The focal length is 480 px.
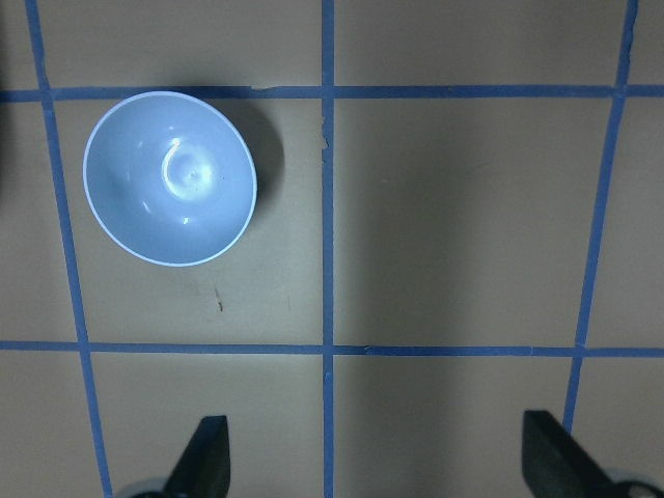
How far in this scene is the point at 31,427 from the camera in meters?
0.503

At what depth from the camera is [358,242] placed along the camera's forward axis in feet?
1.439

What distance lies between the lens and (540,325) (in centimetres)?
45.6

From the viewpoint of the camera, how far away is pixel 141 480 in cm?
51.8

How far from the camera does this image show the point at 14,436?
1.662ft

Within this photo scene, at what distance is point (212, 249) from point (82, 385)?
0.225 m

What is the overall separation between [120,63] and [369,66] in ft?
0.687

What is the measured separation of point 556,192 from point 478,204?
0.068 meters

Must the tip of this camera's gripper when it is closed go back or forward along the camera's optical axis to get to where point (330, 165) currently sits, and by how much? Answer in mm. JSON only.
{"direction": "forward", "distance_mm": 260}

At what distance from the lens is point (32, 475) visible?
52.0 cm

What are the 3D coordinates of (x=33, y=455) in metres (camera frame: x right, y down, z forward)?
(-0.325, 0.224, 0.513)

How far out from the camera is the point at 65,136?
422mm

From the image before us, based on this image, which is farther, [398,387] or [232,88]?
[398,387]

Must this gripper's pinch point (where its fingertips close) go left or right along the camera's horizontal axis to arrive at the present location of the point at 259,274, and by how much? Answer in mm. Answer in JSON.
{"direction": "left", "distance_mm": 84}

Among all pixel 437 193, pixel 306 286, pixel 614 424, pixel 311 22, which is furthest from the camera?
pixel 614 424

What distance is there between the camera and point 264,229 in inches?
17.32

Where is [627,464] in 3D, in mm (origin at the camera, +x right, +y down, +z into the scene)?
(303, 225, 497)

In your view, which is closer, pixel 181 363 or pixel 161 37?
pixel 161 37

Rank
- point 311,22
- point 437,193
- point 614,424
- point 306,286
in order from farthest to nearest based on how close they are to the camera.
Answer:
point 614,424, point 306,286, point 437,193, point 311,22

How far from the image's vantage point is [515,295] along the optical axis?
1.470ft

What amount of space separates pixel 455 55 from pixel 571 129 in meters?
0.116

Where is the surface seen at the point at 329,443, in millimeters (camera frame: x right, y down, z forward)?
(-7, 203, 498)

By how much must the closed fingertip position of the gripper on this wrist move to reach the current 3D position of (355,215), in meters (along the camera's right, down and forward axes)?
(0.005, -0.088, 0.271)

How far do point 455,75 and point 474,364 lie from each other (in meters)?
0.269

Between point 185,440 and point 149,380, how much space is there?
77mm

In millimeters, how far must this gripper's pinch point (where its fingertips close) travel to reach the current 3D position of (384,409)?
343

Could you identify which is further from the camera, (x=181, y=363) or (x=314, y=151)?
(x=181, y=363)
